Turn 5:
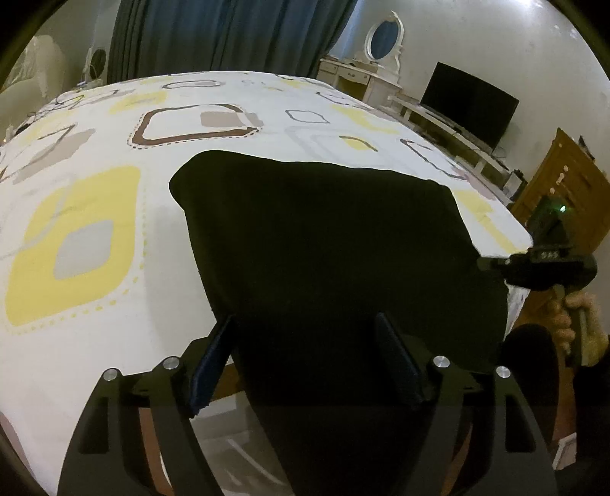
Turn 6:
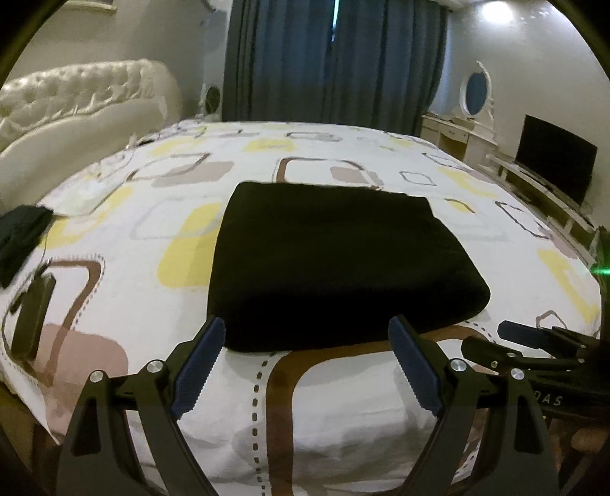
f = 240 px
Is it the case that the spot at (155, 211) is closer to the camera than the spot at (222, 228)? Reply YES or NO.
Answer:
NO
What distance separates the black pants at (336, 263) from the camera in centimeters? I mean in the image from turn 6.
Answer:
about 18.8 cm
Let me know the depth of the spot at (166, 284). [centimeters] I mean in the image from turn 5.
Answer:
about 15.0 cm
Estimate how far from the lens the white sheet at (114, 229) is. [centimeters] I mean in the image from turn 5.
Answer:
about 16.6 cm
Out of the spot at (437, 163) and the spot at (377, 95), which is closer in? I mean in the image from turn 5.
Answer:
the spot at (437, 163)
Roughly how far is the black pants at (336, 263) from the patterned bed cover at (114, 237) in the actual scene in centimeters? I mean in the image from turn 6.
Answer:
about 37.0 cm
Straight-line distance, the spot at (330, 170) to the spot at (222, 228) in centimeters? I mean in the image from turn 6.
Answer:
about 44.9 cm
